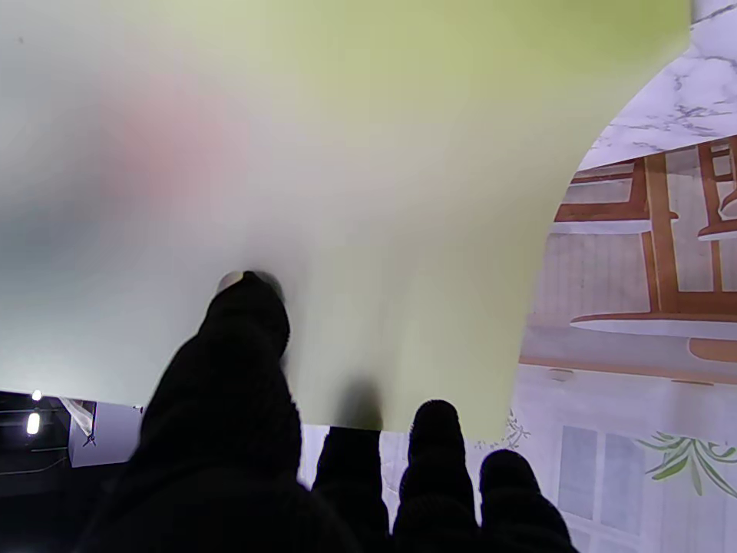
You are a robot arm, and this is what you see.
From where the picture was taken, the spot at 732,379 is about 43 cm away.
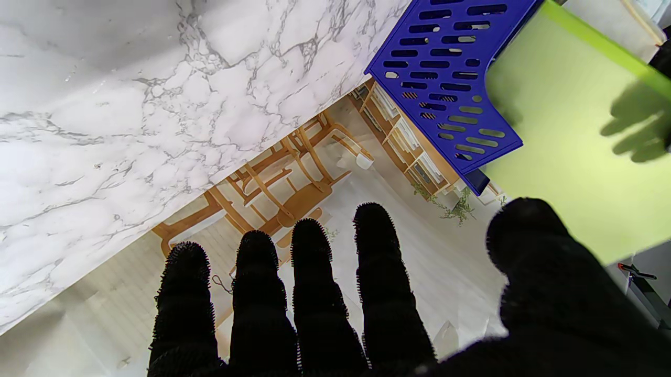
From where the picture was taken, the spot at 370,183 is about 81 cm away.
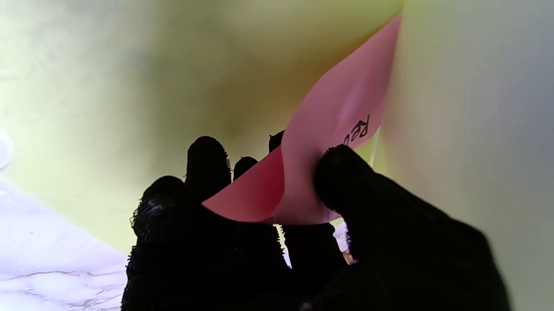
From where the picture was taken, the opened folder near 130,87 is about 10 cm away.
